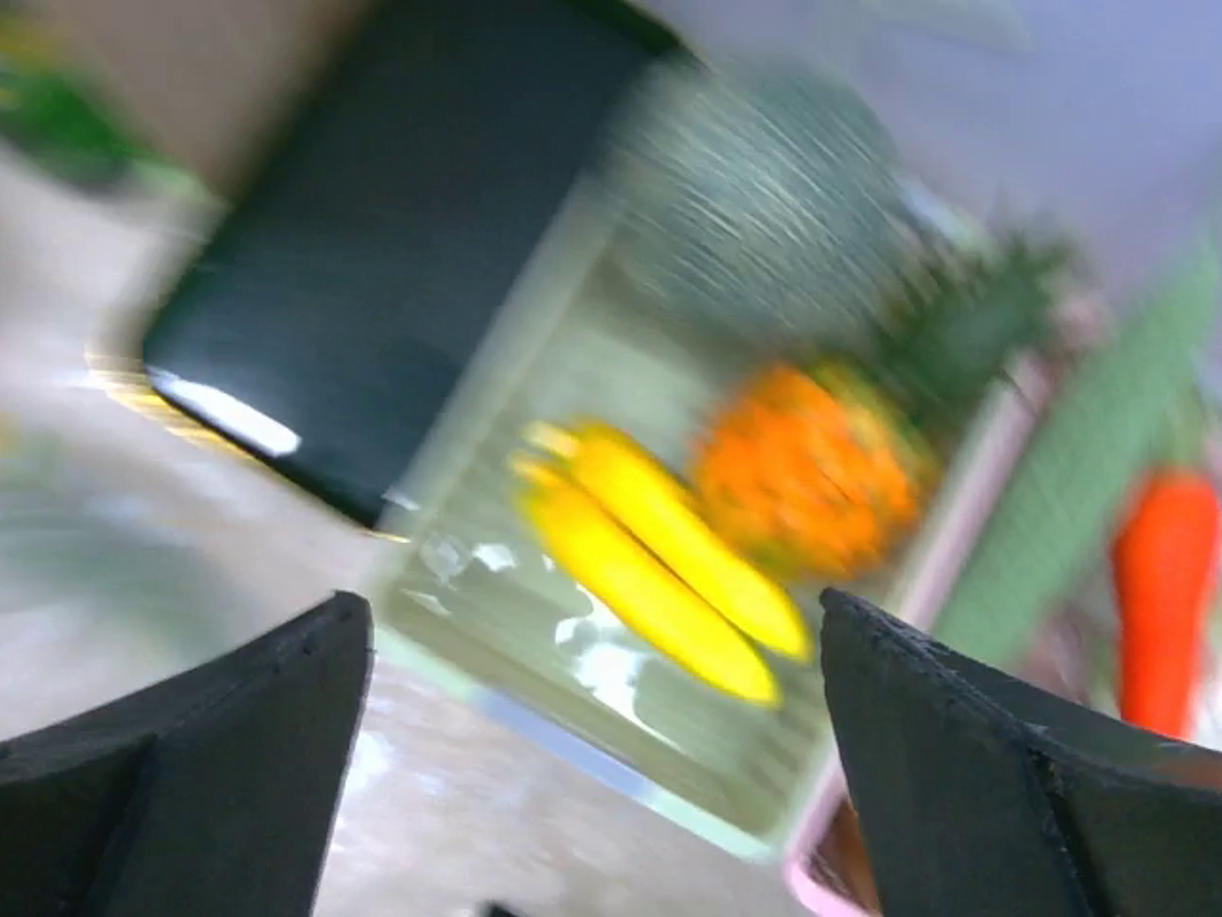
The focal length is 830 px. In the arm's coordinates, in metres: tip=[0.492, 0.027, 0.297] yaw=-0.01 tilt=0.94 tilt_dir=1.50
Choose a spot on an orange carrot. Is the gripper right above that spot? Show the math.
Orange carrot: pixel (1167, 543)
Going straight down, the gripper lands at: (546, 587)
Offset right in the picture: about 0.261 m
Offset up in the picture: about 0.021 m
Picture right, in the arm's axes = (cos(yaw), sin(yaw)) = (cos(-0.01), sin(-0.01)) = (1.000, -0.010)
Picture up, in the arm's axes = (-sin(yaw), cos(yaw)) = (0.010, 1.000)
Move = offset right * picture right + offset up * picture up = 0.261 * (1.000, -0.010) + 0.021 * (0.010, 1.000) = (0.261, 0.018) m
Target = tip + move = (0.492, 0.027) + (0.261, 0.018) = (0.753, 0.045) m
Length of the move = sqrt(0.261^2 + 0.018^2) = 0.262 m
Lined up (within 0.02 m)? 0.262 >= 0.02, so no
